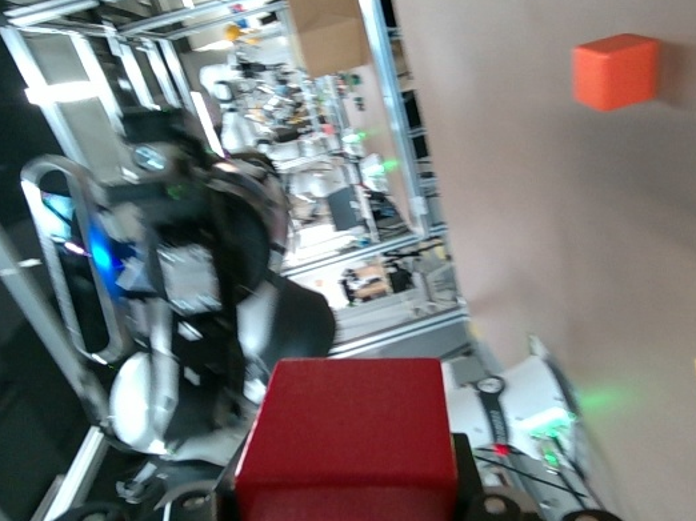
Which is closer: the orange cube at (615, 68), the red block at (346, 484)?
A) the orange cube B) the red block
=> B
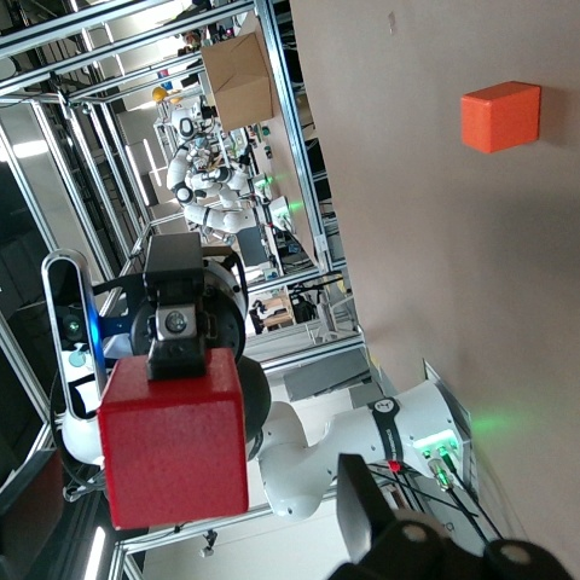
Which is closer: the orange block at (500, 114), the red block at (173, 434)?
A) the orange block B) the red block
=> B
